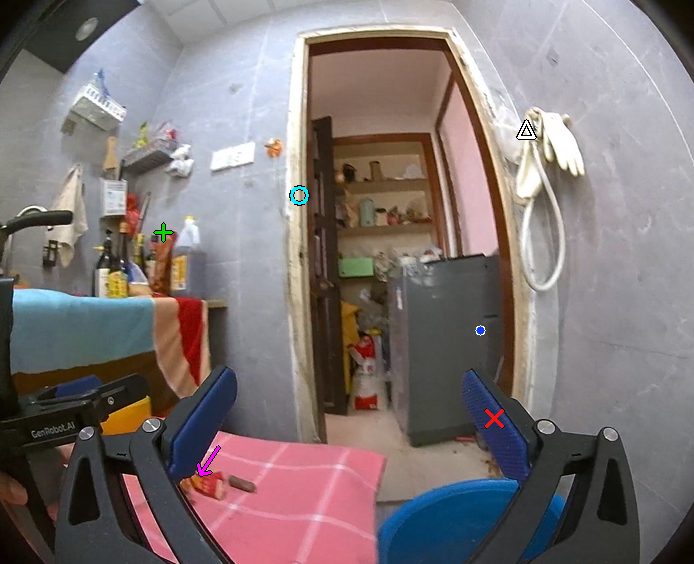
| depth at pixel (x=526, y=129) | 58.6 cm |
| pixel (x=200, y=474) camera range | 23.4 cm |
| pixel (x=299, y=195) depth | 81.0 cm |
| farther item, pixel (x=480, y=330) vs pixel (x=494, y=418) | pixel (x=480, y=330) |
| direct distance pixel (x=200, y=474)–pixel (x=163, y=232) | 82.6 cm |
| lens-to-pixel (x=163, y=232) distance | 78.0 cm |
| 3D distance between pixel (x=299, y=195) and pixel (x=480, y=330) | 92.1 cm |
